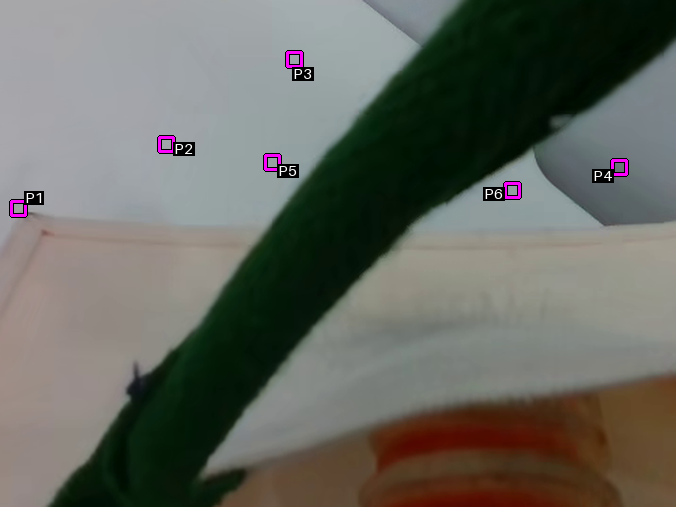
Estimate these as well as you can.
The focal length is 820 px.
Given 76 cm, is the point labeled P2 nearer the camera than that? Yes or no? Yes.
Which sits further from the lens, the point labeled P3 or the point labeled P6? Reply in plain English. The point labeled P3 lies farther out.
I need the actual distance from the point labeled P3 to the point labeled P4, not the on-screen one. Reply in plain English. Looks like 21.1 cm.
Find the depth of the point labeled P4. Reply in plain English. Its depth is about 47.6 cm.
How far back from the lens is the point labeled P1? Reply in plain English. Close to 38.8 cm.
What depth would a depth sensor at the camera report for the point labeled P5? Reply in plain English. It's about 44.5 cm away.
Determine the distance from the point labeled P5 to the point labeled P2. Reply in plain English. Roughly 5.7 cm in a straight line.
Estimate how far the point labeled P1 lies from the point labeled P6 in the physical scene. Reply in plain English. 25.6 cm or so.
